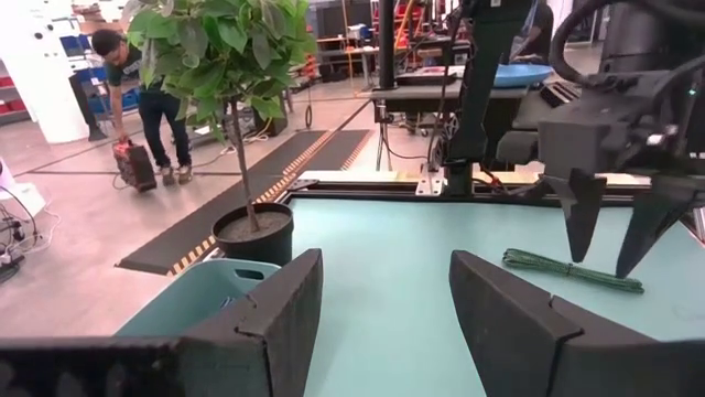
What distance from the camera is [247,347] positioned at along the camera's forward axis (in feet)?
0.171

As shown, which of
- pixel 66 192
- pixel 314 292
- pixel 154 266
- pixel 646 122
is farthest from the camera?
pixel 66 192

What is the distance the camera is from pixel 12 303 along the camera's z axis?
1.928m

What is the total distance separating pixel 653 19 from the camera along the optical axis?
21.4 cm

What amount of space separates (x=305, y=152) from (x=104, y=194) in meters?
1.887

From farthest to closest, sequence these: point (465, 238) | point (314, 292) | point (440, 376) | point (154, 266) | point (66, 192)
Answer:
point (66, 192) → point (154, 266) → point (465, 238) → point (440, 376) → point (314, 292)

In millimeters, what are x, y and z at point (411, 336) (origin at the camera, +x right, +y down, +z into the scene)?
(68, 163, 433)

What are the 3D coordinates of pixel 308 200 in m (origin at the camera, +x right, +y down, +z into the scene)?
(-0.106, -0.006, 0.807)

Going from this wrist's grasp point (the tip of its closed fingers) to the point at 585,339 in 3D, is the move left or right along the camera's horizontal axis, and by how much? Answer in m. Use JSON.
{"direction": "right", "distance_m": 0.027}

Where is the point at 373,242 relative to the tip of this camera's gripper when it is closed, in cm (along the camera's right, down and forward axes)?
(2.2, 5.0, 51.7)

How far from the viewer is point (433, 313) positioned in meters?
0.463

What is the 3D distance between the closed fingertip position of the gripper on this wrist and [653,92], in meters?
0.217

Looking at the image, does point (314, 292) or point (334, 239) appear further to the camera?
point (334, 239)

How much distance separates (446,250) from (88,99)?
5.329 m

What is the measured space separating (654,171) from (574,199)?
52 millimetres

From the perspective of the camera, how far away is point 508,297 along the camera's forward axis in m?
0.074

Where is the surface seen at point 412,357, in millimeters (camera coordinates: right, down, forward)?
(65, 176, 405)

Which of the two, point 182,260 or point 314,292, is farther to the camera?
point 182,260

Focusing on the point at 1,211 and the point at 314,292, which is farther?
the point at 1,211

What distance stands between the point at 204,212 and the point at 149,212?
0.493 metres

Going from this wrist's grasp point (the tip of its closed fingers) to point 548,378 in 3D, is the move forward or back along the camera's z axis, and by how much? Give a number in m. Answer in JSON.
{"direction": "back", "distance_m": 0.048}

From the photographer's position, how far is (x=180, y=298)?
0.466 m

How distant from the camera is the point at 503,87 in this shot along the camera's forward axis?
1108mm

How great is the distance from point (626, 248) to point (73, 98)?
5.598 metres

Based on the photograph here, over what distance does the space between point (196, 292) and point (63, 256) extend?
99.44 inches

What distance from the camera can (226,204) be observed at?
2.797 meters

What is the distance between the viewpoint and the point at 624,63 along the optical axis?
230 mm
